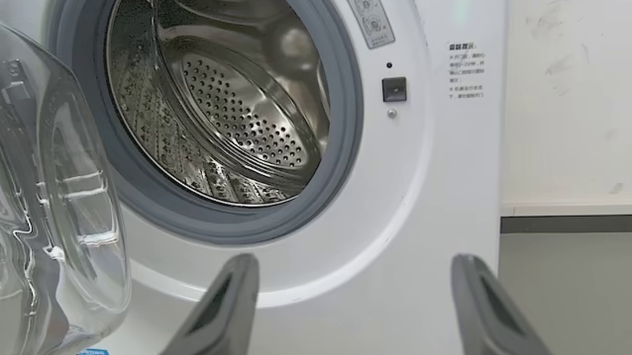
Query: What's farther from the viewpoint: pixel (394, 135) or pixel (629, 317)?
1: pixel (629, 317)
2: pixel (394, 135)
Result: 1
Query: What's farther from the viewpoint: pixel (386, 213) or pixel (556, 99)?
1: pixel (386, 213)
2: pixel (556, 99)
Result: 2
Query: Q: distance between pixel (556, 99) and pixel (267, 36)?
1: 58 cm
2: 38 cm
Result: 1
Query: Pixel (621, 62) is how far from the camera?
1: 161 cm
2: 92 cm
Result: 2
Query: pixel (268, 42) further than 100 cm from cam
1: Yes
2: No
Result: 2
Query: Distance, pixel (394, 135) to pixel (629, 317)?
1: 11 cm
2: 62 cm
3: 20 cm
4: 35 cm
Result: 2
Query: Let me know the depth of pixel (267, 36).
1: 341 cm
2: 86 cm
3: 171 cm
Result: 2
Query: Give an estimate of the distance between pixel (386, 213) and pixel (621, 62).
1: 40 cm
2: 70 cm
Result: 2
